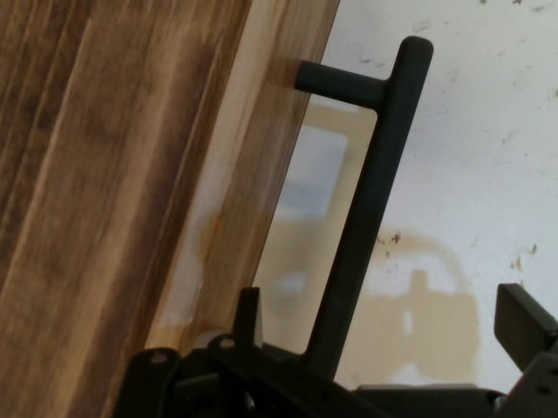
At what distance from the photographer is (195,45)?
17.7 cm

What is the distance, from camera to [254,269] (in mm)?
296

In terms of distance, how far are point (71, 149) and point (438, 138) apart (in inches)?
7.82

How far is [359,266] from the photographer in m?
0.228

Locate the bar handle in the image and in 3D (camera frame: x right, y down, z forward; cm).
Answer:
(366, 219), at (3.8, 0.5, 22.8)

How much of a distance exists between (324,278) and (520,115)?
0.460 feet

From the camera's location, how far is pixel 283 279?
0.306 metres

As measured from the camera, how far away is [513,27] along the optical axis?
0.296m

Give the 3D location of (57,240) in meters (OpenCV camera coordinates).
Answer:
(-0.076, 0.011, 0.182)

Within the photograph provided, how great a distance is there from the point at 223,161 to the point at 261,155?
4.3 centimetres

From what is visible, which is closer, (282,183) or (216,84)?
(216,84)

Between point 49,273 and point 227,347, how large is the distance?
8.9cm

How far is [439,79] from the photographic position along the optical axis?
30.1 centimetres

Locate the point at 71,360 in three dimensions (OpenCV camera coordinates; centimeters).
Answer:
(-7.0, 5.1, 17.9)

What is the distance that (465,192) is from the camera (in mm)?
293

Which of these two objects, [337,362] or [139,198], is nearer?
[139,198]

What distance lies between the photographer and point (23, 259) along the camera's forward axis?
0.184 m

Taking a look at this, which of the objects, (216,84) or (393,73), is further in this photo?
(393,73)
